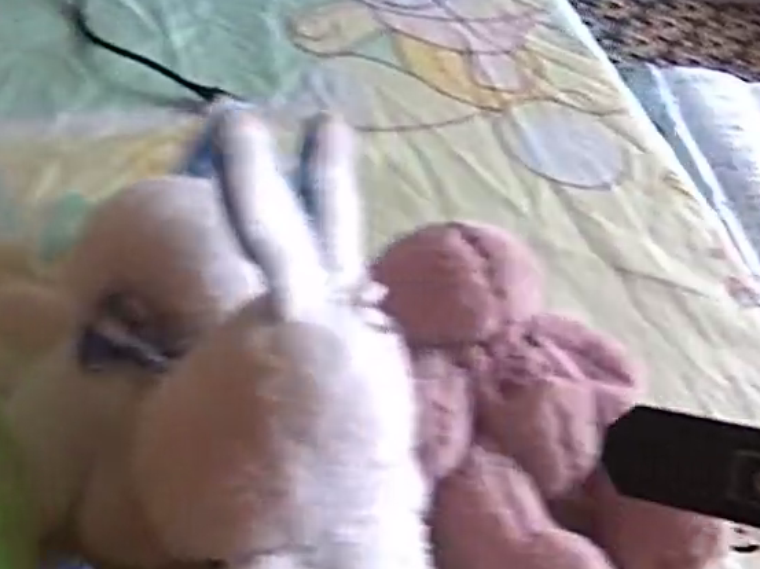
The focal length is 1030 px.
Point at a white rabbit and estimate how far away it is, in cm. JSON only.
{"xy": [275, 445], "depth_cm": 23.4}
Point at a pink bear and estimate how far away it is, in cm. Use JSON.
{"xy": [520, 389], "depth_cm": 32.7}
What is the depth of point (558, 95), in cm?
51.4
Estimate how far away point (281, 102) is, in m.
0.46
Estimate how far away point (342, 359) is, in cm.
24.8
